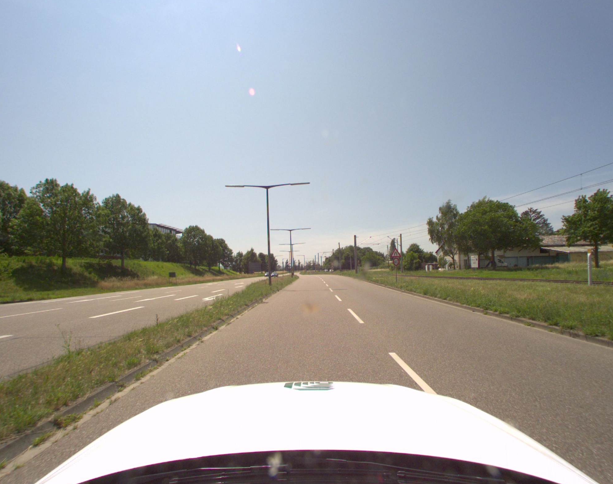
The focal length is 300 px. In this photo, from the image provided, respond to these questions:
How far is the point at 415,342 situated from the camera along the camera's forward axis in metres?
5.76

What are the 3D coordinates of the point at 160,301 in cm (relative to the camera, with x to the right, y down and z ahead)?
(-771, 314, 1555)

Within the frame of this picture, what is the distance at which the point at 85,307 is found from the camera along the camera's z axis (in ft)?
44.1

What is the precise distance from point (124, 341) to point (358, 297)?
11317mm

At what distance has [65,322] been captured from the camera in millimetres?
9137

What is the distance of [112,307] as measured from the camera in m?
13.4

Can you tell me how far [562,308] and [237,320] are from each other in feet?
28.0

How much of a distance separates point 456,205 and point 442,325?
51.7m

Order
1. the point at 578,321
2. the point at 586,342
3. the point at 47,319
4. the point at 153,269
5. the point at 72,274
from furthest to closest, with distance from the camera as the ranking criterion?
the point at 153,269, the point at 72,274, the point at 47,319, the point at 578,321, the point at 586,342

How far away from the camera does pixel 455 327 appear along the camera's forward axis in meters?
7.18

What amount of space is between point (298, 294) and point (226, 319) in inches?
356

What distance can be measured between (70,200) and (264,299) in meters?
28.2

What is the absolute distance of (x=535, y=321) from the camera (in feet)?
23.7

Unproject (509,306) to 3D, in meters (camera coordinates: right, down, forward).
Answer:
(5.91, 1.88, 8.65)

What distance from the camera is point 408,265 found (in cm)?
6623

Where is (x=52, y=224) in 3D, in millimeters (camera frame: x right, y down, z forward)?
(-26442, -1697, 31283)

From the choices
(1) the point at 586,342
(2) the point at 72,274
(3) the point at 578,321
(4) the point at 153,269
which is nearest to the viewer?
(1) the point at 586,342

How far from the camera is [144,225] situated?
4370 cm

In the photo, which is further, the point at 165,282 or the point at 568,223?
the point at 568,223

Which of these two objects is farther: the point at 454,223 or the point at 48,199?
the point at 454,223

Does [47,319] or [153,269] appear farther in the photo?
[153,269]

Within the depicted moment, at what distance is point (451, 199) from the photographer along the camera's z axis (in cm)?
5330

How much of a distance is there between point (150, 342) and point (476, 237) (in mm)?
52041
